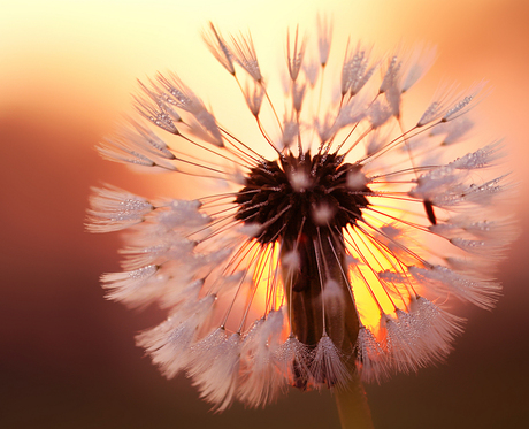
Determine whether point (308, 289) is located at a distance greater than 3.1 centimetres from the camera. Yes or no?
yes
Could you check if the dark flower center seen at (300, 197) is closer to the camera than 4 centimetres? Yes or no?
no
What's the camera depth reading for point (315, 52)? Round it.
7 centimetres
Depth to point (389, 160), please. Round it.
6 centimetres
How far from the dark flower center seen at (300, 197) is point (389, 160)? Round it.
1 centimetre
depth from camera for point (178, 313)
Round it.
6 centimetres
